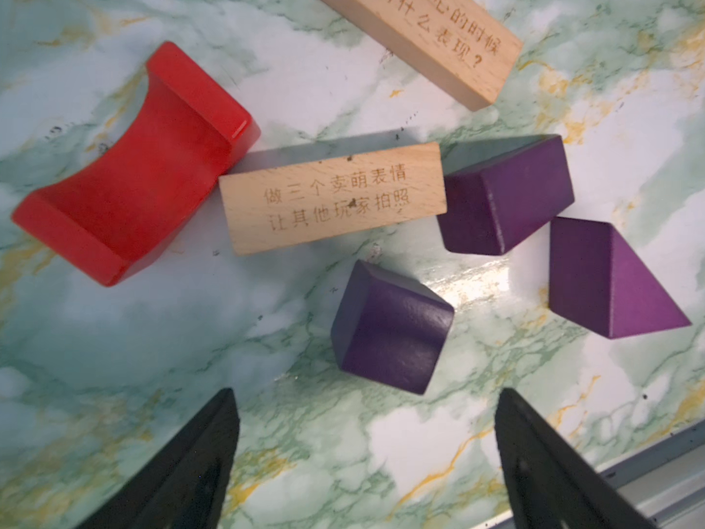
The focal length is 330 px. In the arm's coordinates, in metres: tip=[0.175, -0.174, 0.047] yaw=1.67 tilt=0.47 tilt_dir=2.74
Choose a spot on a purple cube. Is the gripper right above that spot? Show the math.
Purple cube: pixel (387, 325)
Going straight down, the gripper lands at: (350, 377)
Error right in the picture ≈ 0.014 m
Error up in the picture ≈ 0.017 m
Picture right, in the arm's axes = (cos(yaw), sin(yaw)) = (cos(1.67), sin(1.67)) = (-0.099, 0.995)
Picture up, in the arm's axes = (-sin(yaw), cos(yaw)) = (-0.995, -0.099)
Move = error right * picture right + error up * picture up = 0.014 * (-0.099, 0.995) + 0.017 * (-0.995, -0.099) = (-0.018, 0.012) m
Target = tip + move = (0.175, -0.174) + (-0.018, 0.012) = (0.157, -0.162) m
Distance to move = sqrt((-0.018)^2 + 0.012^2) = 0.022 m
Lined up (within 0.02 m)? 0.022 >= 0.02, so no
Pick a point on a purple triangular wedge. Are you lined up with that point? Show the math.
Purple triangular wedge: pixel (611, 281)
Going straight down, the gripper lands at: (350, 377)
Error right in the picture ≈ 0.098 m
Error up in the picture ≈ 0.026 m
Picture right, in the arm's axes = (cos(yaw), sin(yaw)) = (cos(1.67), sin(1.67)) = (-0.099, 0.995)
Picture up, in the arm's axes = (-sin(yaw), cos(yaw)) = (-0.995, -0.099)
Move = error right * picture right + error up * picture up = 0.098 * (-0.099, 0.995) + 0.026 * (-0.995, -0.099) = (-0.036, 0.095) m
Target = tip + move = (0.175, -0.174) + (-0.036, 0.095) = (0.139, -0.079) m
Distance to move = sqrt((-0.036)^2 + 0.095^2) = 0.102 m
Lined up (within 0.02 m)? 0.102 >= 0.02, so no
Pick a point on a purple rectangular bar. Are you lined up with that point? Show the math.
Purple rectangular bar: pixel (504, 193)
Going straight down, the gripper lands at: (350, 377)
Error right in the picture ≈ 0.058 m
Error up in the picture ≈ 0.058 m
Picture right, in the arm's axes = (cos(yaw), sin(yaw)) = (cos(1.67), sin(1.67)) = (-0.099, 0.995)
Picture up, in the arm's axes = (-sin(yaw), cos(yaw)) = (-0.995, -0.099)
Move = error right * picture right + error up * picture up = 0.058 * (-0.099, 0.995) + 0.058 * (-0.995, -0.099) = (-0.063, 0.052) m
Target = tip + move = (0.175, -0.174) + (-0.063, 0.052) = (0.112, -0.122) m
Distance to move = sqrt((-0.063)^2 + 0.052^2) = 0.082 m
Lined up (within 0.02 m)? 0.082 >= 0.02, so no
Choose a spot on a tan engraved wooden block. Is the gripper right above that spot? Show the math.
Tan engraved wooden block: pixel (333, 196)
Going straight down, the gripper lands at: (350, 377)
Error right in the picture ≈ -0.003 m
Error up in the picture ≈ 0.058 m
Picture right, in the arm's axes = (cos(yaw), sin(yaw)) = (cos(1.67), sin(1.67)) = (-0.099, 0.995)
Picture up, in the arm's axes = (-sin(yaw), cos(yaw)) = (-0.995, -0.099)
Move = error right * picture right + error up * picture up = -0.003 * (-0.099, 0.995) + 0.058 * (-0.995, -0.099) = (-0.057, -0.009) m
Target = tip + move = (0.175, -0.174) + (-0.057, -0.009) = (0.118, -0.183) m
Distance to move = sqrt((-0.057)^2 + (-0.009)^2) = 0.058 m
Lined up (within 0.02 m)? 0.058 >= 0.02, so no
